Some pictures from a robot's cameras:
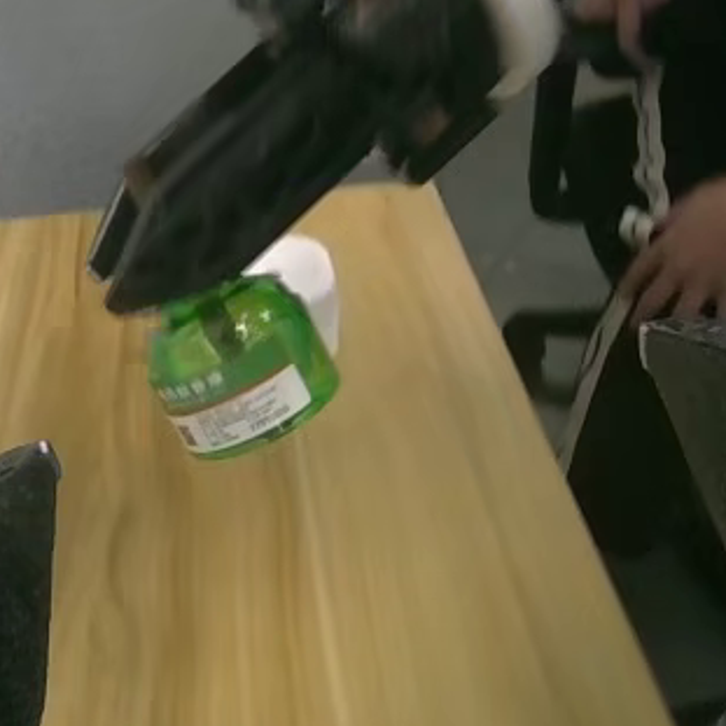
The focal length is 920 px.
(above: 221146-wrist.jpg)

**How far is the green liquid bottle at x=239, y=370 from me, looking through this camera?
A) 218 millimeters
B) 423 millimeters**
A)

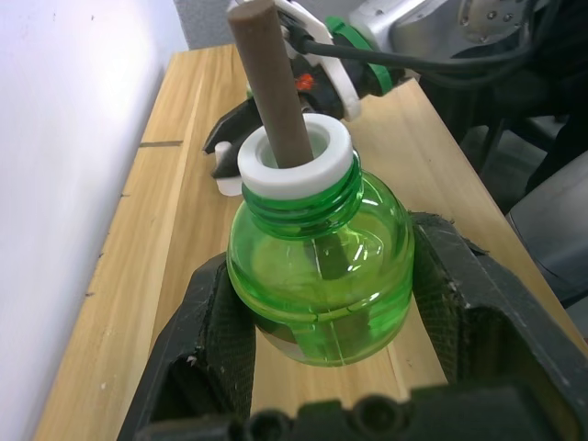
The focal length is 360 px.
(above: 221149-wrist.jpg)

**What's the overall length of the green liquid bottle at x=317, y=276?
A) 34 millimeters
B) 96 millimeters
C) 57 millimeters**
C)

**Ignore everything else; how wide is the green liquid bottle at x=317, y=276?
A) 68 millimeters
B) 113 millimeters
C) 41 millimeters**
C)

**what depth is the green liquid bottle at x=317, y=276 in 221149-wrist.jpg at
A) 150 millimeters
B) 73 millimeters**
B)

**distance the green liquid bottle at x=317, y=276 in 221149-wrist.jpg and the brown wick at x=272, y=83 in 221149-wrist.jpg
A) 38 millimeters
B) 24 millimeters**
A)

